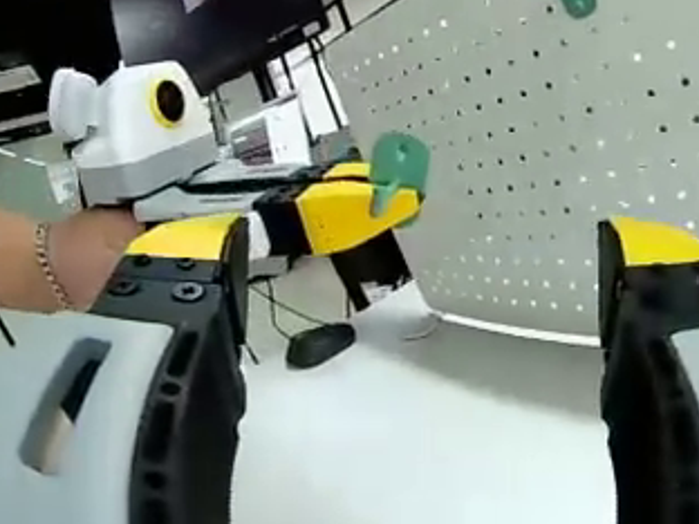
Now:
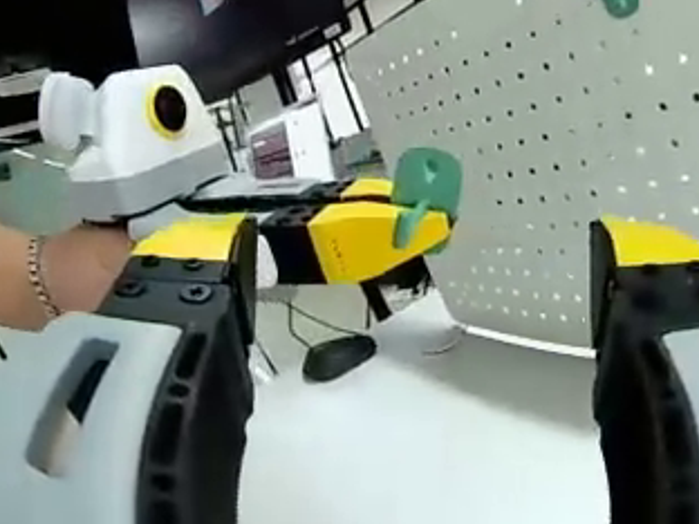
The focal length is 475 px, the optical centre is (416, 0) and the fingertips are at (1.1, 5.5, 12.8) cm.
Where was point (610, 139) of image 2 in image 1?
[572, 132]
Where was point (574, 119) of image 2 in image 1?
[538, 113]
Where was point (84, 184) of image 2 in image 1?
[92, 170]
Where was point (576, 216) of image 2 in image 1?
[542, 204]
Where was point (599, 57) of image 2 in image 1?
[560, 54]
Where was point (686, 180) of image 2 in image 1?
[643, 171]
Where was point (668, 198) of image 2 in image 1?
[627, 187]
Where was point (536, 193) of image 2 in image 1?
[504, 183]
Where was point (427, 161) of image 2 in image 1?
[399, 145]
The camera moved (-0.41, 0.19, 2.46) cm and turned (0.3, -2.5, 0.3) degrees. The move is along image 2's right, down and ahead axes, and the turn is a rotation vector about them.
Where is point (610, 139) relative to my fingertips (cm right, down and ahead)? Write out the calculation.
In image 1: (572, 132)
Lens distortion: too large to triangulate
Estimated depth: about 29.8 cm
Right of the camera: about 13.4 cm
Down from the camera: about 9.6 cm
From the fingertips = (right, down, depth) - fingertips = (13.4, 9.6, 29.8) - (1.1, 5.5, 12.8) = (12.3, 4.1, 17.0) cm
Between the fingers? no
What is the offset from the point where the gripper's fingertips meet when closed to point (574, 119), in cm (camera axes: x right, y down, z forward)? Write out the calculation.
In image 1: (538, 113)
Lens distortion: too large to triangulate
Estimated depth: about 32.0 cm
Right of the camera: about 11.4 cm
Down from the camera: about 8.5 cm
From the fingertips = (right, down, depth) - fingertips = (11.4, 8.5, 32.0) - (1.1, 5.5, 12.8) = (10.3, 3.0, 19.2) cm
Between the fingers? no
